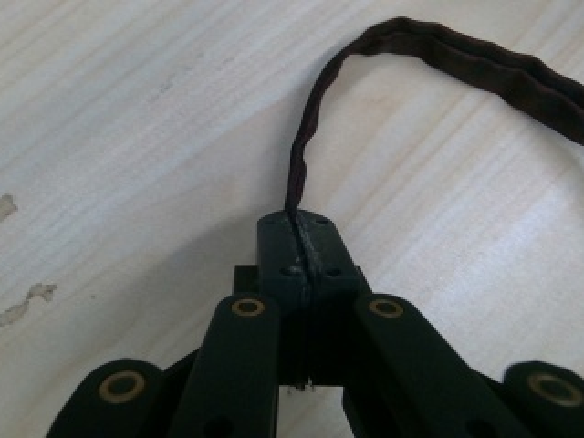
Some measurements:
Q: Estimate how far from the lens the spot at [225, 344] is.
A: Approximately 0.063 meters.
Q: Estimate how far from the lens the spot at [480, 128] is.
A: Approximately 0.123 meters.
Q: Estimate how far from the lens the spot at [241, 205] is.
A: Approximately 0.112 meters.
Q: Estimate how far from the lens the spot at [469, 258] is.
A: Approximately 0.119 meters.
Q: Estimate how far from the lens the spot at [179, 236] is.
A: Approximately 0.109 meters.
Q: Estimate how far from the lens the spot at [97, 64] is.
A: Approximately 0.110 meters.
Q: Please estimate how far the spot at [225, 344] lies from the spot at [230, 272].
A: Approximately 0.047 meters.
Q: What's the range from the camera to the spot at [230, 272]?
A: Approximately 0.110 meters.
